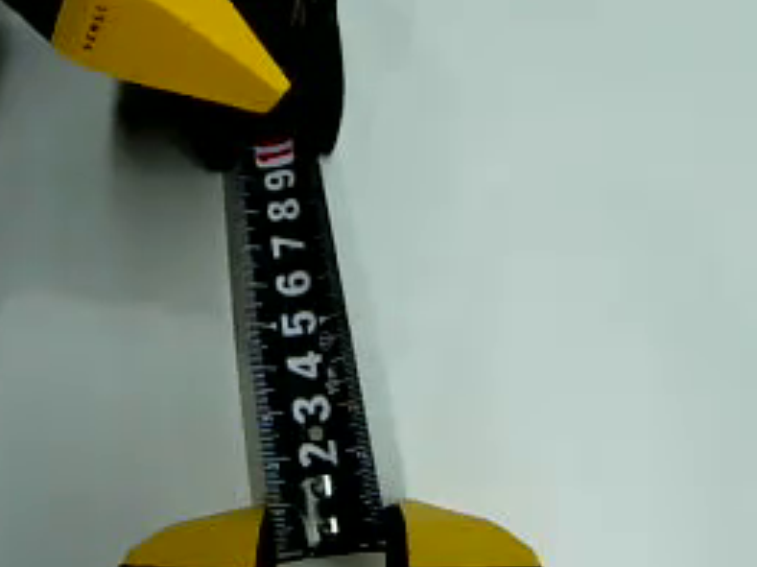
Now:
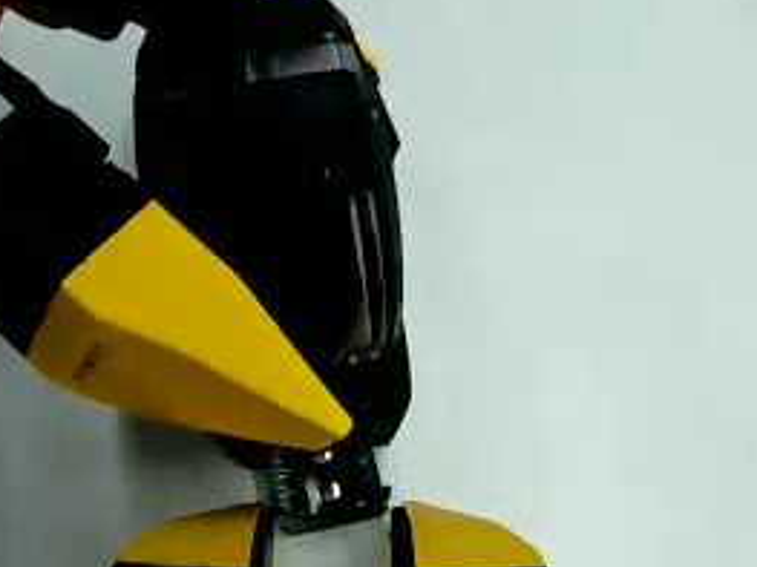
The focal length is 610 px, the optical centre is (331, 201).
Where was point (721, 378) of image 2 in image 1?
[660, 175]
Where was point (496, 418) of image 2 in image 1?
[436, 171]
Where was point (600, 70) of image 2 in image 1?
out of view
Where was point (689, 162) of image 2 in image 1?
out of view
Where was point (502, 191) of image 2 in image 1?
out of view
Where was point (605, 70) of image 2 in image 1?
out of view
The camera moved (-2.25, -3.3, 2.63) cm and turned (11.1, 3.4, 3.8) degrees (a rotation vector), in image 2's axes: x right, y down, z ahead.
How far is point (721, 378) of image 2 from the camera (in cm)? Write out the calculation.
Match in image 1: (660, 175)
Lens distortion: too large to triangulate
Estimated depth ≈ 14.6 cm
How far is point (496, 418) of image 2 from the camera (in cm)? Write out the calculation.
Match in image 1: (436, 171)
Lens distortion: too large to triangulate
Estimated depth ≈ 14.7 cm
